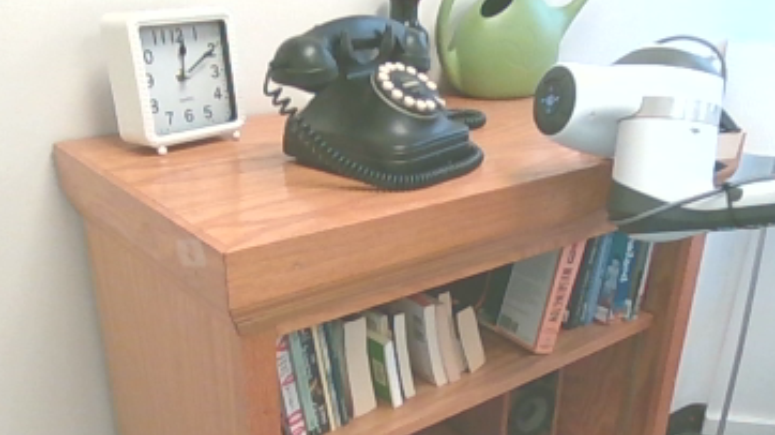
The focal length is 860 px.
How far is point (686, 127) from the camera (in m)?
0.798
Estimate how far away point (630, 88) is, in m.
0.812
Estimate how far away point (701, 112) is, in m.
0.798
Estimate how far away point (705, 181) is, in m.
0.815
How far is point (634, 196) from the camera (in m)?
0.819
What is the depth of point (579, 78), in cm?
82.8
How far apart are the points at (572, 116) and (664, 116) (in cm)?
8.7
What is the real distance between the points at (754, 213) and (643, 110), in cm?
14.4
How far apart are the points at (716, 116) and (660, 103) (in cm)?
5.8
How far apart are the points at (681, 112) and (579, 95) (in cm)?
9.8
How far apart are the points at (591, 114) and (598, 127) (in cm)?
2.4
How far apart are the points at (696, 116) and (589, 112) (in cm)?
10.0
